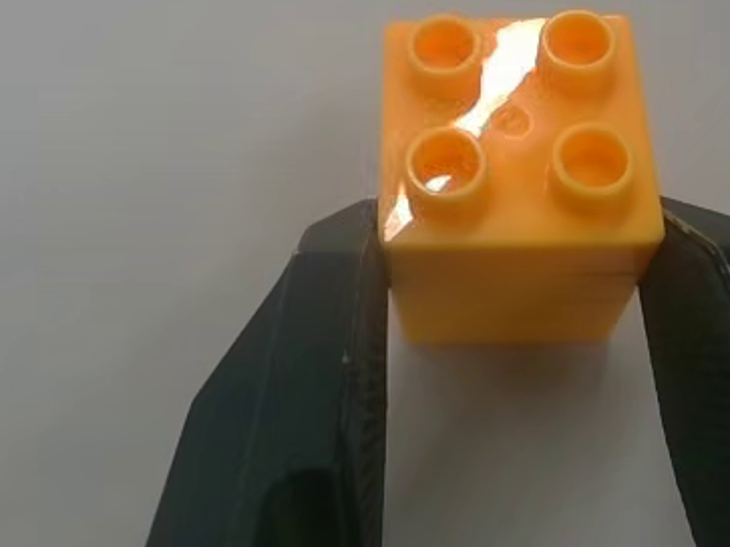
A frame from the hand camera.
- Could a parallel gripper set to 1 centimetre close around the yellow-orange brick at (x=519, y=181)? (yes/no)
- No
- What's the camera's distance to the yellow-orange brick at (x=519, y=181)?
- Approximately 8.8 centimetres
